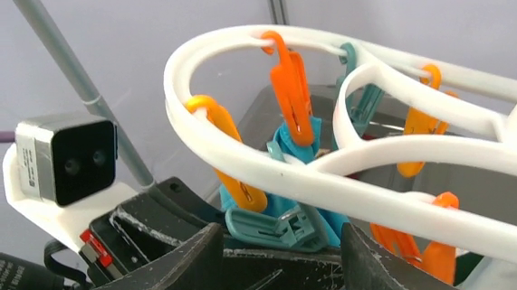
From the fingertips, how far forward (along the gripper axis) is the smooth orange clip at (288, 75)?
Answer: I'd say 9.5 centimetres.
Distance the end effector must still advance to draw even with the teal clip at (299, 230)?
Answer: 1.1 centimetres.
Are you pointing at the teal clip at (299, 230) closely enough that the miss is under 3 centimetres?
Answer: yep
